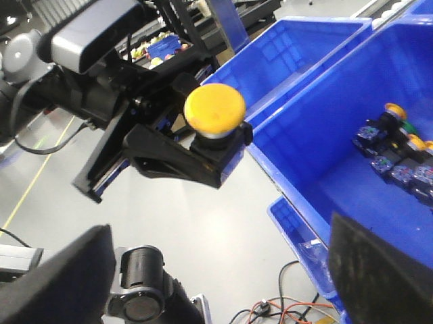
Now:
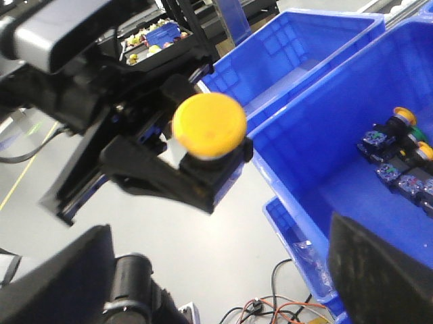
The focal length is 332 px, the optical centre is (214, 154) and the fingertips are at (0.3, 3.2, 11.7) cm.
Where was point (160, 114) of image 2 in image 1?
[171, 107]
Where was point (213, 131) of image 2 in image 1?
[218, 113]
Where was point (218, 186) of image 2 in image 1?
[224, 163]
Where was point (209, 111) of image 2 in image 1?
[214, 97]
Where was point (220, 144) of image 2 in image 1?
[224, 123]
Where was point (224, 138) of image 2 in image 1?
[227, 118]
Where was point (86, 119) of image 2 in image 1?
[109, 112]
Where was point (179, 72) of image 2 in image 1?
[186, 71]
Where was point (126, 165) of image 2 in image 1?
[146, 148]
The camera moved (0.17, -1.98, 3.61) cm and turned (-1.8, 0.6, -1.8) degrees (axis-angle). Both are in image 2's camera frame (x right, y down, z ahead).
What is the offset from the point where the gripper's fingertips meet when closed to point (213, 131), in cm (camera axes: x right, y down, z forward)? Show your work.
Match in image 1: (218, 113)
Lens distortion: small
Without the rotation = (218, 113) rotated by (1.8, -0.6, 1.8) degrees = (216, 102)
Disparity in y = 102 − 131 = -29 px
Pixels from centre = 102 − 154 = -52 px
Depth = (focal length × move down − pixels from centre × move ahead) ÷ disparity = (332 × (-1.98) − (-52) × 3.61) ÷ (-29) = (-657.36 − (-187.72)) ÷ (-29) = -469.64 ÷ (-29) = 16.2 cm
Right of the camera = (x − centre x) × depth ÷ focal length = (213 − 214) × 16.2 ÷ 332 = 0.0 cm
Down from the camera = (y − centre y) × depth ÷ focal length = (131 − 154) × 16.2 ÷ 332 = -1.1 cm
From the fingertips = (right, down, depth) − fingertips = (0.0, -1.1, 16.2) − (0.3, 3.2, 11.7) = (-0.3, -4.3, 4.5) cm
Between the fingers? no
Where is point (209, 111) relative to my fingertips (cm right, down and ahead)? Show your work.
Match in image 1: (214, 97)
Lens distortion: small
Without the rotation = (214, 97) rotated by (1.8, -0.6, 1.8) degrees = (212, 86)
Disparity in y = 86 − 111 = -25 px
Pixels from centre = 86 − 154 = -68 px
Depth = (focal length × move down − pixels from centre × move ahead) ÷ disparity = (332 × (-1.98) − (-68) × 3.61) ÷ (-25) = (-657.36 − (-245.48)) ÷ (-25) = -411.88 ÷ (-25) = 16.5 cm
Right of the camera = (x − centre x) × depth ÷ focal length = (209 − 214) × 16.5 ÷ 332 = -0.2 cm
Down from the camera = (y − centre y) × depth ÷ focal length = (111 − 154) × 16.5 ÷ 332 = -2.1 cm
From the fingertips = (right, down, depth) − fingertips = (-0.2, -2.1, 16.5) − (0.3, 3.2, 11.7) = (-0.5, -5.3, 4.8) cm
Between the fingers? no
